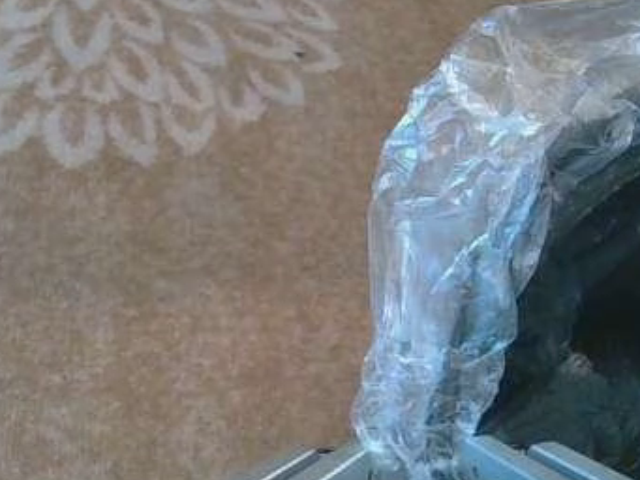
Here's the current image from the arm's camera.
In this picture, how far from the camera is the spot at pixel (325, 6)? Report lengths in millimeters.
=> The spot at pixel (325, 6) sits about 679 millimeters away.
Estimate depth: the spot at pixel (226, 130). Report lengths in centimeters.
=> Approximately 58 centimeters.
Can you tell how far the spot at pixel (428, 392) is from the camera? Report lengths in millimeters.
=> Somewhere near 158 millimeters.
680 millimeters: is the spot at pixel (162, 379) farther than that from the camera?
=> no
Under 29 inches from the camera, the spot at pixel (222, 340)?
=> yes
